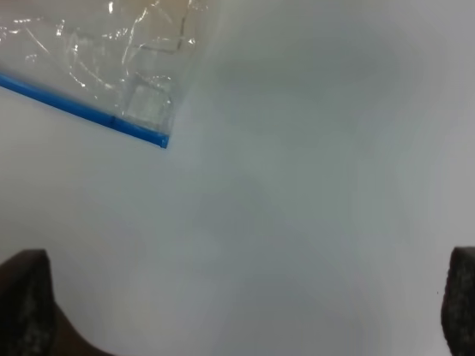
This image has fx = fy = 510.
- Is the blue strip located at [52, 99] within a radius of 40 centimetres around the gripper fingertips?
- yes
